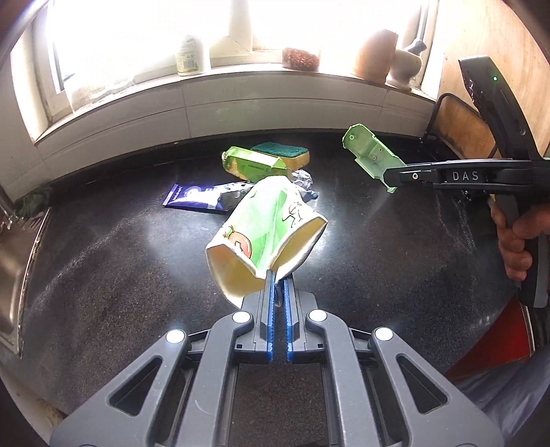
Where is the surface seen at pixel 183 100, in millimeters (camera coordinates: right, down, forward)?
(-176, -234, 326)

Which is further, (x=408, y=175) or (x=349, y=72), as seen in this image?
(x=349, y=72)

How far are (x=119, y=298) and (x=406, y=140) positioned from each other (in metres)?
0.728

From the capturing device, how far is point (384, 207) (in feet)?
1.167

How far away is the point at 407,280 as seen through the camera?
266 mm

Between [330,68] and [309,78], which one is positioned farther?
[330,68]

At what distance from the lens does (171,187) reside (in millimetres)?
360

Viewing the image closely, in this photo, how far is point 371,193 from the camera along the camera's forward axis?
377 mm

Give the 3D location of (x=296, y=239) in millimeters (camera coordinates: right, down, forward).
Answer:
(12, 10, 125)

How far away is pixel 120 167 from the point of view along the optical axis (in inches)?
14.75

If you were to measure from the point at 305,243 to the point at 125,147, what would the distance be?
45.6 cm

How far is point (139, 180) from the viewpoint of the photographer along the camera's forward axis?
0.370 meters

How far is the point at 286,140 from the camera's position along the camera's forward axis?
43.4cm

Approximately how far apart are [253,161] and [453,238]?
0.420 meters

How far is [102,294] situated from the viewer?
0.722 feet

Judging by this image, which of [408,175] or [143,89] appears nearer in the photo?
[408,175]

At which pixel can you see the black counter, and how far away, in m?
[120, 261], 0.258 m

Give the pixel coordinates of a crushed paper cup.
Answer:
[265,234]

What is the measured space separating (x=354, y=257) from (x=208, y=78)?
1.291 ft
